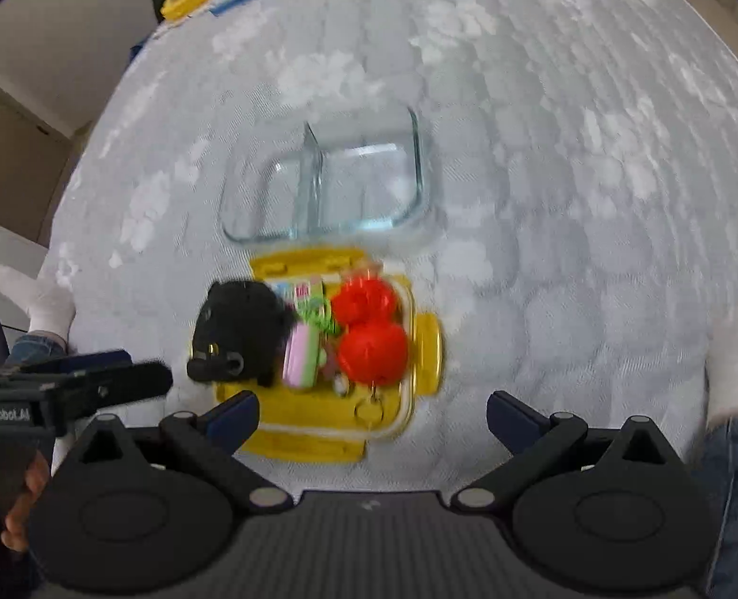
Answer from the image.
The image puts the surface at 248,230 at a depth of thirty-five centimetres.
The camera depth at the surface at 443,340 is twenty-eight centimetres.
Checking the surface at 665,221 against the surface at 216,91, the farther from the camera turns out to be the surface at 216,91.
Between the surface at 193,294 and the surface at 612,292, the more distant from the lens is the surface at 193,294.
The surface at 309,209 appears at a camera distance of thirty-four centimetres.
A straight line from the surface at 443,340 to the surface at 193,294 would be twenty-six centimetres long.
